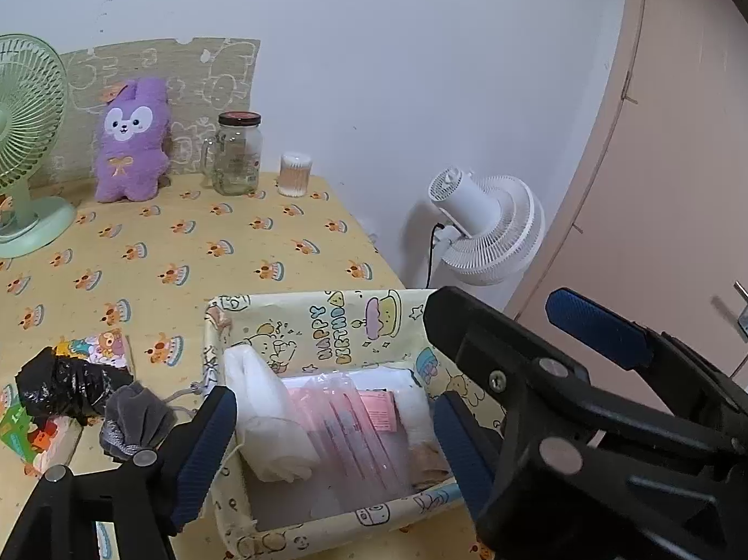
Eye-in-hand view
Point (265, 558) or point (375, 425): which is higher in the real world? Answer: point (265, 558)
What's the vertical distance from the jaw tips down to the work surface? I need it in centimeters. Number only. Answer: 13.7
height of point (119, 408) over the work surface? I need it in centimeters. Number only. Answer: 5.0
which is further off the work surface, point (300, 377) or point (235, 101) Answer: point (235, 101)
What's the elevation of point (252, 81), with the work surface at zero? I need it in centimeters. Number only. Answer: 19.3
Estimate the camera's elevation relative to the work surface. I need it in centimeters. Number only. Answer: 24.7
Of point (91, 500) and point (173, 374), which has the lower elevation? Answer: point (173, 374)
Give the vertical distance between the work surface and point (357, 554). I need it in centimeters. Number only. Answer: 0.0
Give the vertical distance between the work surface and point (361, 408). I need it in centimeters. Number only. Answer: 1.8
